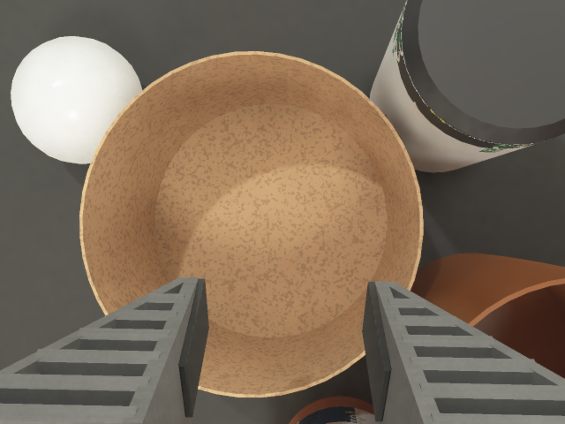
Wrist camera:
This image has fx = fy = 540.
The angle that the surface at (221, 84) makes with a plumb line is 1 deg.
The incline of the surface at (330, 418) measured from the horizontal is 90 deg.
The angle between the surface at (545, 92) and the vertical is 90 deg.
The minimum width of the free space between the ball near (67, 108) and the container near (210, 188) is 1.3 centimeters.
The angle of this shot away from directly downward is 4 deg.
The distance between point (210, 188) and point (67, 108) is 8.1 centimeters.
